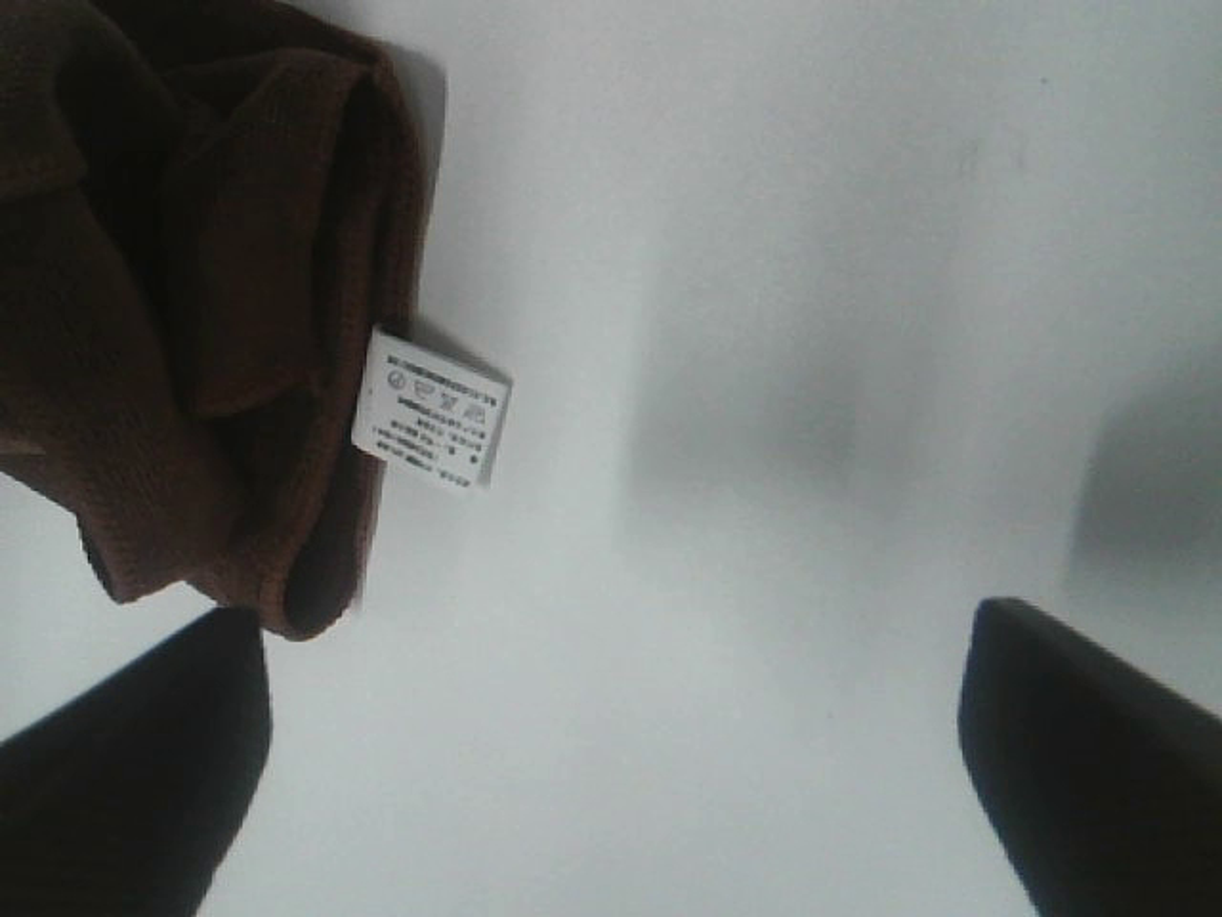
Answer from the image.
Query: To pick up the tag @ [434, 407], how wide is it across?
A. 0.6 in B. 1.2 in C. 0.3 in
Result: B. 1.2 in
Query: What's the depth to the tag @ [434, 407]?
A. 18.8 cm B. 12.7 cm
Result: A. 18.8 cm
